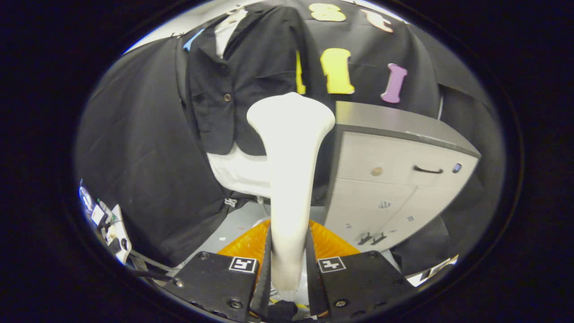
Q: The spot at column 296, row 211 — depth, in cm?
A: 11.7 centimetres or so.
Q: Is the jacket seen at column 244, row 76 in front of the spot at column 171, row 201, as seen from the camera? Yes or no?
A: yes
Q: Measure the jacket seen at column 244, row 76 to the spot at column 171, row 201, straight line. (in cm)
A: roughly 120.2 centimetres
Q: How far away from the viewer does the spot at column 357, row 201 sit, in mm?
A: It's 419 millimetres away.
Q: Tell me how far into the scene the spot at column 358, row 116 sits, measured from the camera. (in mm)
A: The spot at column 358, row 116 sits about 324 millimetres away.
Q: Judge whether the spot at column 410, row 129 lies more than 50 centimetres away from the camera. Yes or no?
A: no
